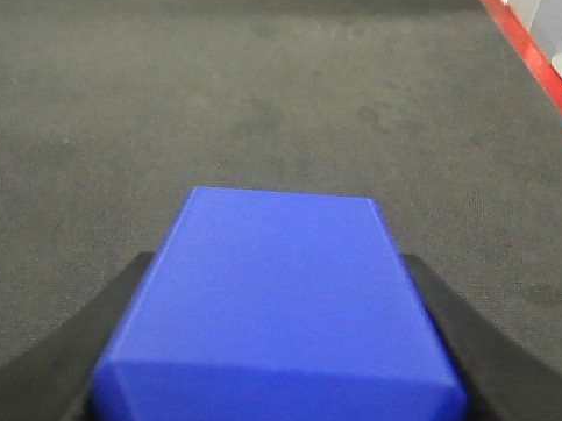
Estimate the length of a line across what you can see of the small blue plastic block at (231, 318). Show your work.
Real span ~ 4.7 cm
Endpoints: (123, 318), (427, 318)
Span in pixels = 427 - 123 = 304 px
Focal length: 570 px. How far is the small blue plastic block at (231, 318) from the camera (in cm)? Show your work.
Depth = focal length * real span / span in pixels = 570 * 4.7 / 304 = 8.8 cm
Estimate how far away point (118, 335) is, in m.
0.083
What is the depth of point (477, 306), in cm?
39.6
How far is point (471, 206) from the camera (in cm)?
46.9
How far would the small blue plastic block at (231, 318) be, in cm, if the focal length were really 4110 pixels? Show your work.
Depth = focal length * real span / span in pixels = 4110 * 4.7 / 304 = 63.5 cm
